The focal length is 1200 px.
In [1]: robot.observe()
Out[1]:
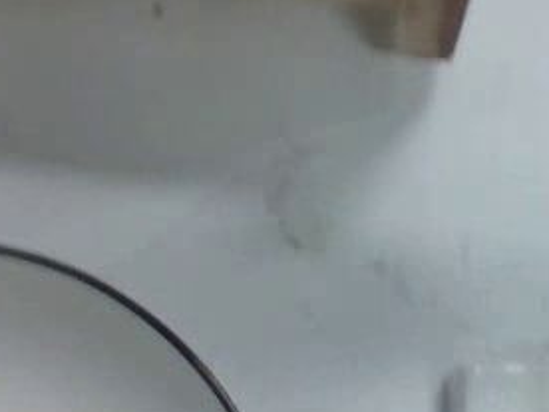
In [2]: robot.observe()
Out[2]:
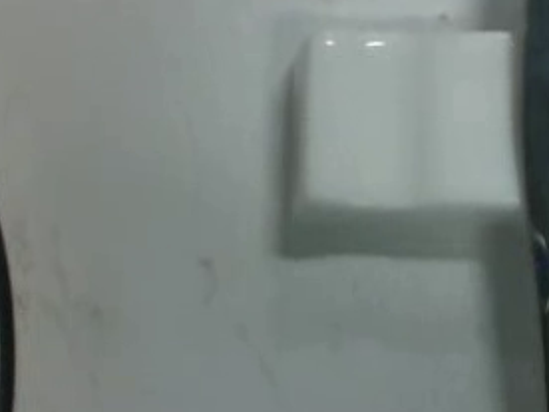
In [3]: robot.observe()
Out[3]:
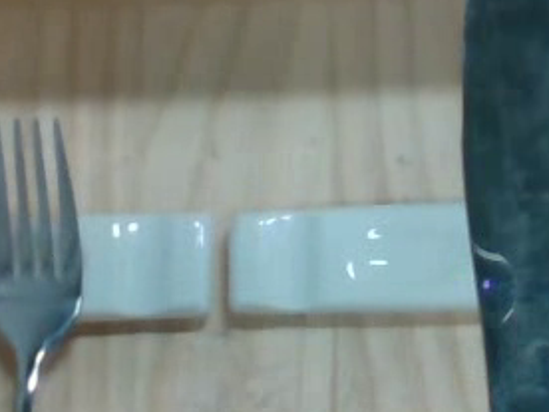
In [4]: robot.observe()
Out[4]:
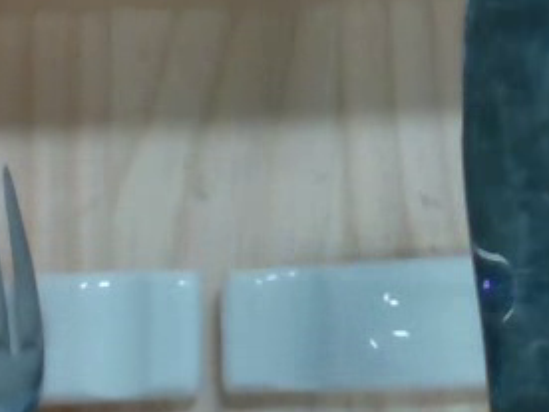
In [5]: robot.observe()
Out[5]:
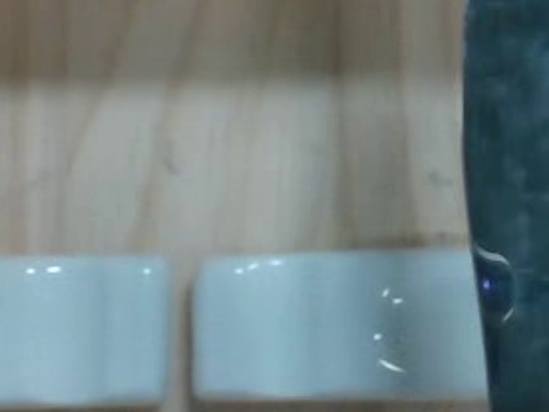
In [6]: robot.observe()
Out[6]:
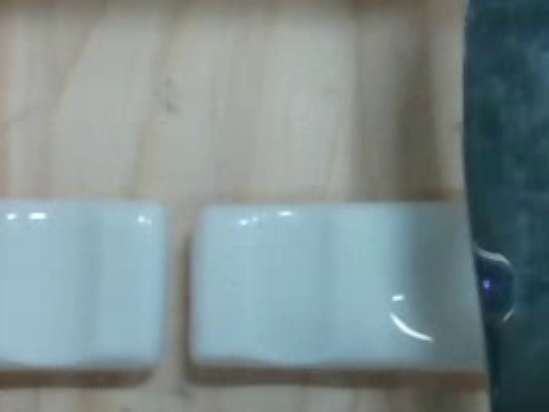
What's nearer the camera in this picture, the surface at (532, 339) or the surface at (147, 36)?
the surface at (532, 339)
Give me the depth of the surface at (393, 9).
roughly 259mm
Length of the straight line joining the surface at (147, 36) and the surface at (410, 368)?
roughly 90mm
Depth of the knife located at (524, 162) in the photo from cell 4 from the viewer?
roughly 172mm
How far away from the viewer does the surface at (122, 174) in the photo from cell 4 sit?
roughly 333mm
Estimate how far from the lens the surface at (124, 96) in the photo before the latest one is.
roughly 287mm
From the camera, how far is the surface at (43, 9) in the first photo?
roughly 338mm
